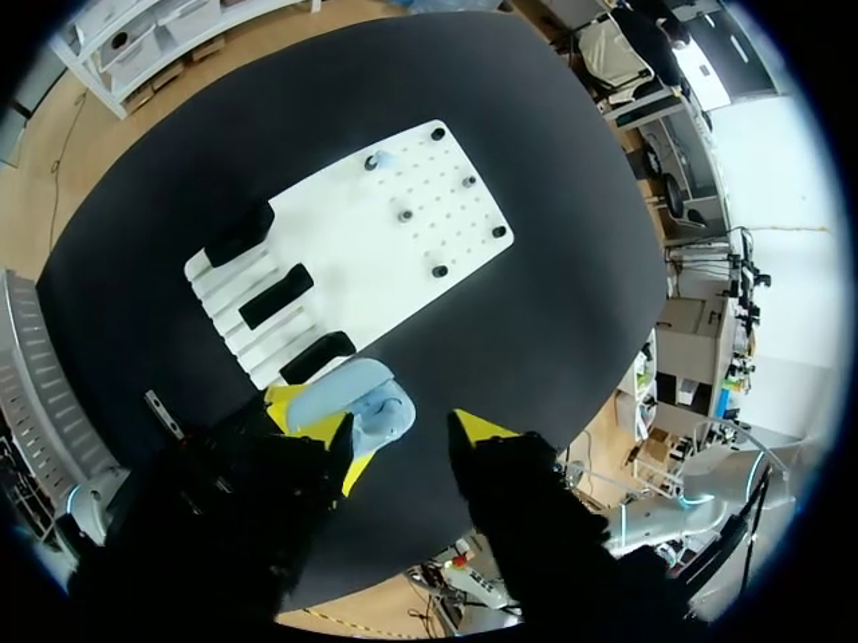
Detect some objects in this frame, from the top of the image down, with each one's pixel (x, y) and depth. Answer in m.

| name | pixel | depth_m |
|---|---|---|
| white plastic board | [390, 227] | 0.248 |
| white shelf | [632, 395] | 1.258 |

